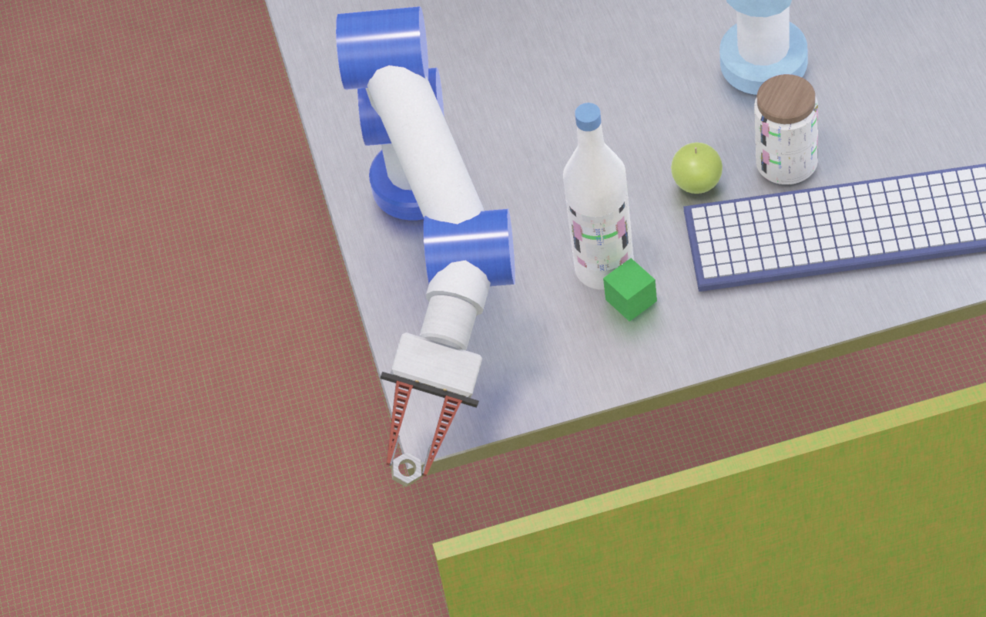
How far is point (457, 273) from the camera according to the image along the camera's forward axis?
2.91 meters

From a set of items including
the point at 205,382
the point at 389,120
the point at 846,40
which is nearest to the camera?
the point at 389,120

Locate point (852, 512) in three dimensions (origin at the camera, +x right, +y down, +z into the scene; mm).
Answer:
(379, 215, 2636)

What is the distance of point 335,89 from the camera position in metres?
3.40

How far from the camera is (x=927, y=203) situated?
3161 mm

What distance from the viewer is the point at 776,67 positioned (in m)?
3.29

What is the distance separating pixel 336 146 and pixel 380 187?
0.13 metres

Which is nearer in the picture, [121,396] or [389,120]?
[389,120]

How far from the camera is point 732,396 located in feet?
12.81

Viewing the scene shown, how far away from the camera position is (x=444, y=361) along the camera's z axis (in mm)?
2895

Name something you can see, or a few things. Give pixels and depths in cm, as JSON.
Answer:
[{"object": "bottle", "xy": [596, 202], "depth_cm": 301.1}, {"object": "cube", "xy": [630, 289], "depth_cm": 309.4}]

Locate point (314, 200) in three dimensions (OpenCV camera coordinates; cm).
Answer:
(-30.1, -18.3, 422.2)

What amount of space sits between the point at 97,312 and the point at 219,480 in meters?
0.41

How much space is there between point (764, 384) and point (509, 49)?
79.9 cm

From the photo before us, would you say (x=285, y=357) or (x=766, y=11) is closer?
(x=766, y=11)

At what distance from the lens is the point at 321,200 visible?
4220 millimetres

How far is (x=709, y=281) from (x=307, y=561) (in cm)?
97.1

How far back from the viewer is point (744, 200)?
3.20 meters
